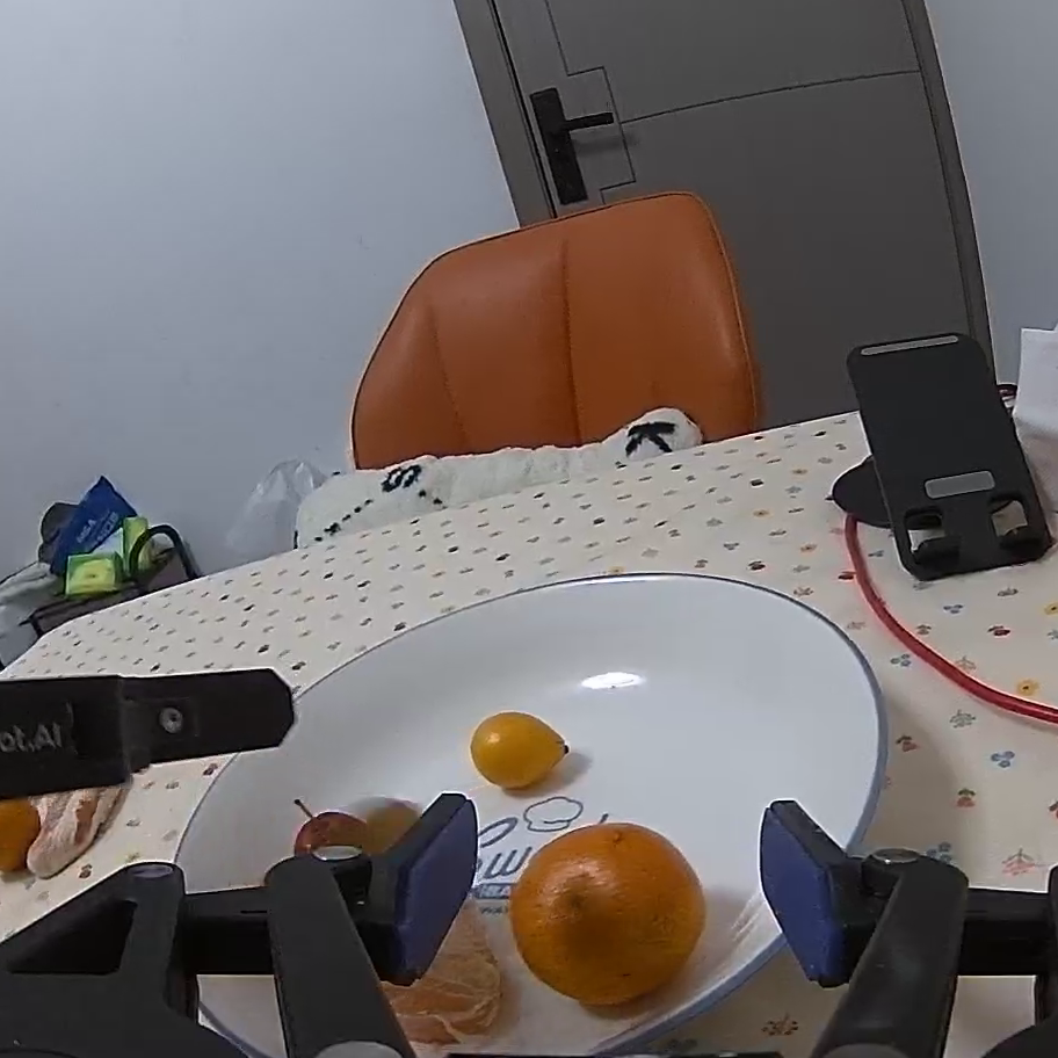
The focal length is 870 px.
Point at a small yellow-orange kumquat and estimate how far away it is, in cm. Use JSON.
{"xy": [519, 747], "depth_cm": 26.5}
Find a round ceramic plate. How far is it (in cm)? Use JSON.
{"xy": [705, 654], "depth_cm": 28.0}
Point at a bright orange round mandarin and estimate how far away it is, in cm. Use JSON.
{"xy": [607, 912], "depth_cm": 17.4}
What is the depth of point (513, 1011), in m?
0.192
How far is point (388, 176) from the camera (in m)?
1.541
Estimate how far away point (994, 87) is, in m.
1.188
